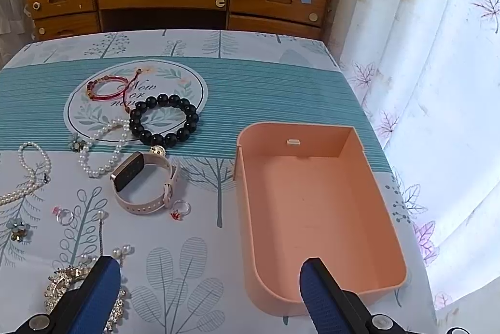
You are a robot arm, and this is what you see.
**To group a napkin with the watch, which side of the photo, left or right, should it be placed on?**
left

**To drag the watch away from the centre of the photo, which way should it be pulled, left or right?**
left

